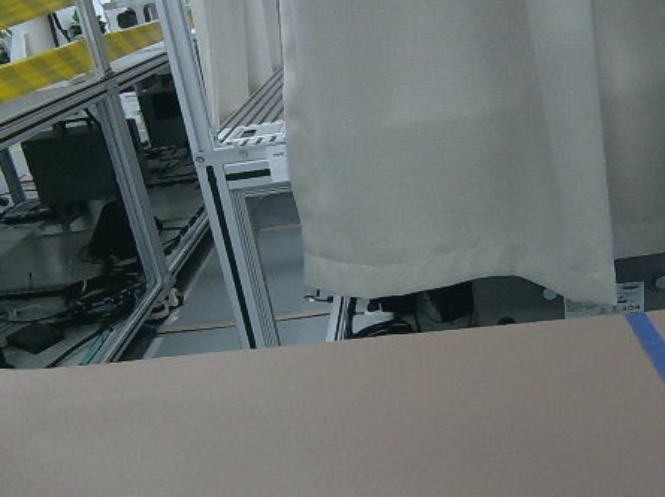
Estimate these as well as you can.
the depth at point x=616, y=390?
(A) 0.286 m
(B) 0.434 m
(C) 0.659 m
(A) 0.286 m
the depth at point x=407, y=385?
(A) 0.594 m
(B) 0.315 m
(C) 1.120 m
(B) 0.315 m
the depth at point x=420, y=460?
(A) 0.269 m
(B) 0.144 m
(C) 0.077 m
(A) 0.269 m
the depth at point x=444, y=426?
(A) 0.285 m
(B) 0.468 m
(A) 0.285 m
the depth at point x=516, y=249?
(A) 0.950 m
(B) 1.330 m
(A) 0.950 m
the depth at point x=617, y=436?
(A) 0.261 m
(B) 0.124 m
(A) 0.261 m
